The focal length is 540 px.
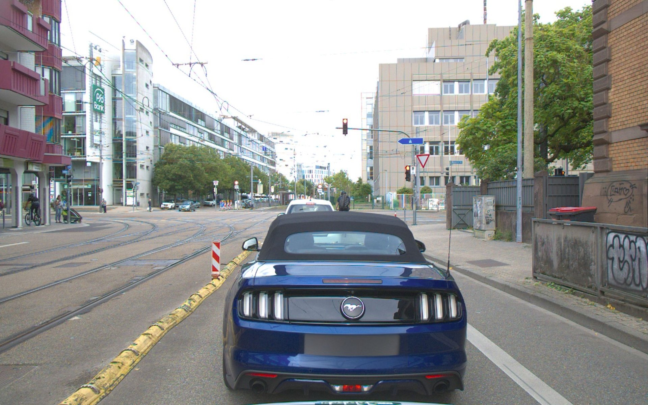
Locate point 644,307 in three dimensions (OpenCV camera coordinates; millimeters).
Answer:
(3851, 1266, 6651)

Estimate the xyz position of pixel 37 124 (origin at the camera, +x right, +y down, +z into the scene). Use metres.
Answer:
(-16.67, -4.11, 31.16)

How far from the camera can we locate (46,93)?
92.9ft

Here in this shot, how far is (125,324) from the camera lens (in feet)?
22.0

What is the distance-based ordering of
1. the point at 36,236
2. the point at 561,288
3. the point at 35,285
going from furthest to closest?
the point at 36,236 → the point at 35,285 → the point at 561,288

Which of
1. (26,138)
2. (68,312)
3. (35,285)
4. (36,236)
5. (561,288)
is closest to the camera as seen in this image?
(68,312)

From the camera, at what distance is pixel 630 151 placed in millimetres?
11408

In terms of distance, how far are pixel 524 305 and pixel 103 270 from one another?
8.80 metres

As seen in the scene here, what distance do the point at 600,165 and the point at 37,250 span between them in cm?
1577

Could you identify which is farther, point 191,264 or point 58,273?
point 191,264

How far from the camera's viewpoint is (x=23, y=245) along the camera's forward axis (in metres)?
18.6

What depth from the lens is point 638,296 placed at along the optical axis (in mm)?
6787

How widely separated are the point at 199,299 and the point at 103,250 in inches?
394

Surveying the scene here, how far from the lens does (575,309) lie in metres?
7.29

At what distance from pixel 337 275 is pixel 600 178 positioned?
10604mm

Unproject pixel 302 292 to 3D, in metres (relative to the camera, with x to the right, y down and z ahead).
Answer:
(-0.18, 0.58, 3.56)

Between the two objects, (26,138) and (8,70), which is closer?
(8,70)

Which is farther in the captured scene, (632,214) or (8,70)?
(8,70)

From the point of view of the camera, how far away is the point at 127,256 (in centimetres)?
1476

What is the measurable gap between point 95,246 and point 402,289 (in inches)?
643

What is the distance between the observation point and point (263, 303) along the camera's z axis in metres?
3.66

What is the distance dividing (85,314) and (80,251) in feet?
31.9

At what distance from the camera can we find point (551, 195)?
48.5ft
